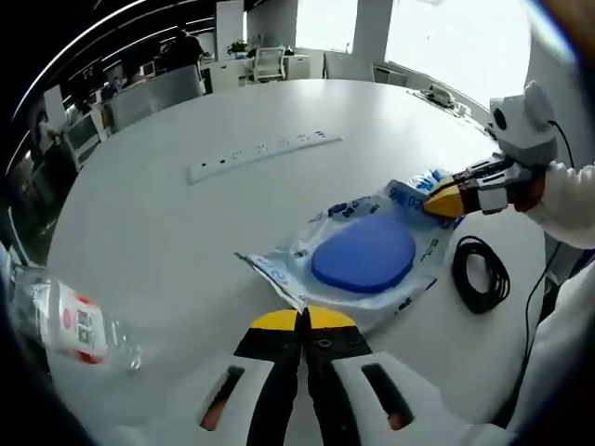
From the viewpoint of this photo, the spot at (392, 371) is 4.8 cm away.
The spot at (294, 240) appears at a camera distance of 18.2 cm.
The camera is separated from the spot at (284, 340) by 7.4 cm.
The extra depth of the spot at (177, 120) over the spot at (375, 232) is 24.6 cm.
Going straight from the spot at (379, 303) to the spot at (284, 340) covers 9.6 cm.
